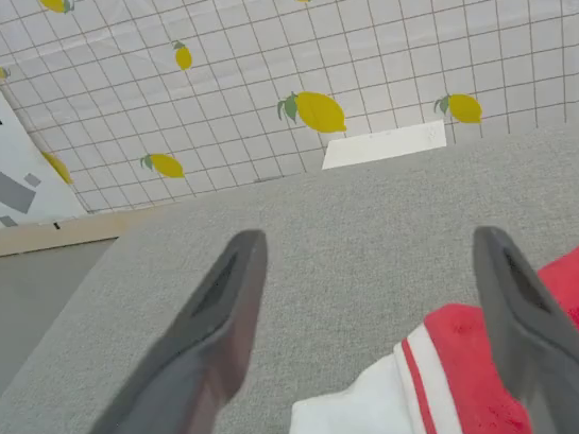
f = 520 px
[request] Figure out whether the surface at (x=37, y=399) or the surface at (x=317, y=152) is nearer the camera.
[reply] The surface at (x=37, y=399).
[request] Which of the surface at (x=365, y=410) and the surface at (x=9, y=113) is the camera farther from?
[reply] The surface at (x=9, y=113).
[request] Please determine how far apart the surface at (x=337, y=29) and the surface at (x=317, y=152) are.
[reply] 24.4 cm.
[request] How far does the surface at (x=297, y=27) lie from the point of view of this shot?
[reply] 86.8 cm.
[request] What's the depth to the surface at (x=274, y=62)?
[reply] 91.3 cm.
